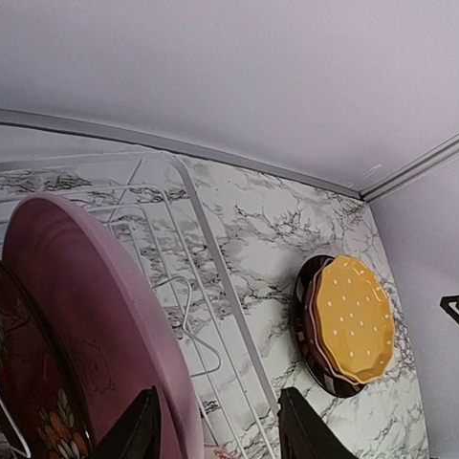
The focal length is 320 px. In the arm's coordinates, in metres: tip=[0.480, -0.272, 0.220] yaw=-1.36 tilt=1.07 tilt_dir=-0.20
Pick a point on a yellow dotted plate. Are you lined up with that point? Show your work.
Yellow dotted plate: at (354, 306)
Going straight down, the gripper lands at: (200, 404)
Error right in the image ≈ 0.367 m
Error up in the image ≈ 0.129 m
Image right, in the arm's axes = (cos(yaw), sin(yaw)) = (cos(-1.36), sin(-1.36)) = (0.209, -0.978)
Image up, in the arm's axes = (-sin(yaw), cos(yaw)) = (0.978, 0.209)
Move = error right × image right + error up × image up = 0.367 × (0.209, -0.978) + 0.129 × (0.978, 0.209) = (0.203, -0.332) m
New position = tip + move = (0.480, -0.272) + (0.203, -0.332) = (0.683, -0.604) m
Distance to move = √(0.203² + (-0.332)²) = 0.389 m
Lined up (within 0.02 m)? 0.389 ≥ 0.02, so no
